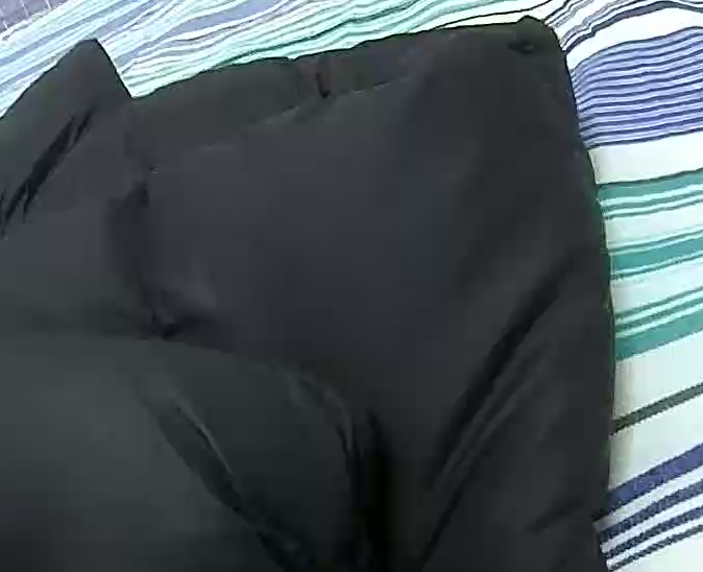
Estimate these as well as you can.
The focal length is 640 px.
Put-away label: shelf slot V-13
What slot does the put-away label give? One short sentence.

The label gives shelf slot V-13.

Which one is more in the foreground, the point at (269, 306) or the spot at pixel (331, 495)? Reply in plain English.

The nearer one is the spot at pixel (331, 495).

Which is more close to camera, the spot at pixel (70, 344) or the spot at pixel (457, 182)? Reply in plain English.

That would be the spot at pixel (70, 344).

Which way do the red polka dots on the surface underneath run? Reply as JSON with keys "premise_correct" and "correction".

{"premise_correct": false, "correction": "The surface underneath has stripes, including blue and green ones on white, not red polka dots."}

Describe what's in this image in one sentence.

A crumpled black fabric item, possibly a garment, lies on a white cloth with blue and green stripes.

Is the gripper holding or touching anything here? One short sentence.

No gripper is visible in the photo, so I can't tell whether it's holding or touching anything.

